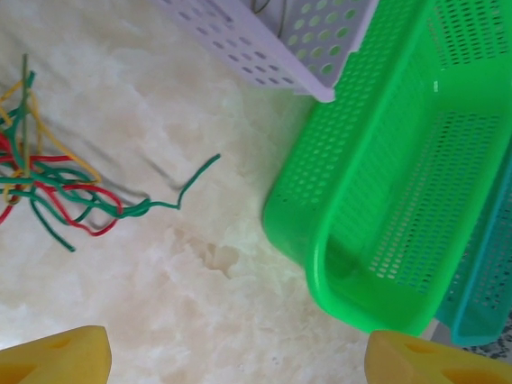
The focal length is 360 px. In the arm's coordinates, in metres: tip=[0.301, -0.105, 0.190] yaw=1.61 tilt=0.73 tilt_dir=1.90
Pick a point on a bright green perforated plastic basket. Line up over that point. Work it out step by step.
Bright green perforated plastic basket: at (380, 190)
Where the gripper would land: (58, 216)
Gap right in the picture: about 0.373 m
Gap up in the picture: about -0.027 m (measured parallel to the ground, though from here the point appears above the landing spot)
Picture right, in the arm's axes = (cos(yaw), sin(yaw)) = (cos(1.61), sin(1.61)) = (-0.039, 0.999)
Picture up, in the arm's axes = (-sin(yaw), cos(yaw)) = (-0.999, -0.039)
Move = gap right * picture right + gap up * picture up = 0.373 * (-0.039, 0.999) + (-0.027) * (-0.999, -0.039) = (0.012, 0.374) m
Goal = tip + move = (0.301, -0.105) + (0.012, 0.374) = (0.313, 0.269) m
Length of the move = sqrt(0.012^2 + 0.374^2) = 0.374 m
Lined up before moving (within 0.02 m)? 0.374 >= 0.02, so no
